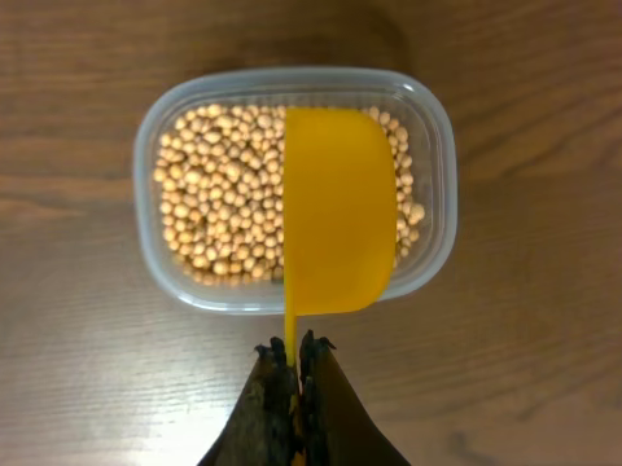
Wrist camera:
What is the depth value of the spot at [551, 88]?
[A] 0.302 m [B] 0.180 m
[A]
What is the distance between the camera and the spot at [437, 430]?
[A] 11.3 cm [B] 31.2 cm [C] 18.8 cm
[B]
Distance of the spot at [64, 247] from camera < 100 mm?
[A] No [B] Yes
[A]
